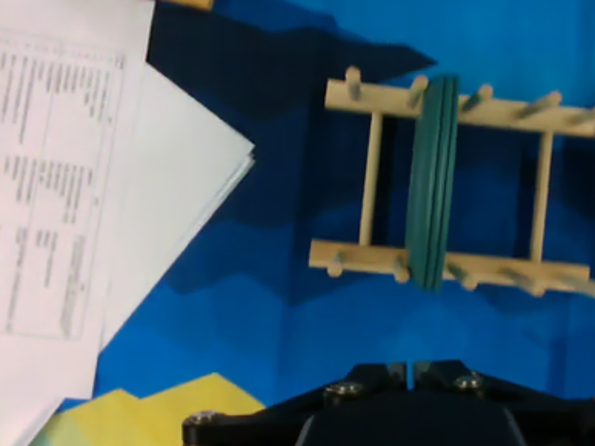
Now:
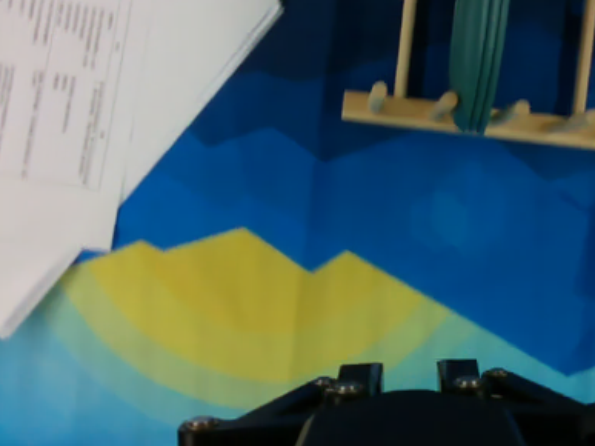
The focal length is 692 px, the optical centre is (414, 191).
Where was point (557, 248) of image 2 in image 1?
hidden
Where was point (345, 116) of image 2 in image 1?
[311, 263]
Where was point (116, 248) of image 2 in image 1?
[96, 396]
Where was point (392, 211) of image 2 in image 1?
[359, 351]
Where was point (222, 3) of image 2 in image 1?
[195, 159]
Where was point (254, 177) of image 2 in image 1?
[226, 322]
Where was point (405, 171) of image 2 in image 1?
[370, 313]
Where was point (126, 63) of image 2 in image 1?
[105, 219]
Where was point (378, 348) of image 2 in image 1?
out of view
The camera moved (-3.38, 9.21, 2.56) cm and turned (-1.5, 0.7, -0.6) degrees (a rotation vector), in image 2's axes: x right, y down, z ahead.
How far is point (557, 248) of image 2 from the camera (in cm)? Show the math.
Match in image 1: hidden, so can't triangulate
Depth ≈ 51.1 cm
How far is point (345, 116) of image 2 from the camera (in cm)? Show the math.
Match in image 1: (311, 263)
Lens distortion: small
Without the rotation = (311, 263) rotated by (1.5, -0.7, 0.6) degrees = (302, 244)
Parallax in y = 244 − 116 = 128 px
Pixels from centre = 244 − 191 = 53 px
Depth = (focal length × move down − pixels from centre × move ahead) / parallax = (692 × 9.21 − 53 × 2.56) / 128 = (6373.32 − 135.68) / 128 = 6237.64 / 128 = 48.7 cm
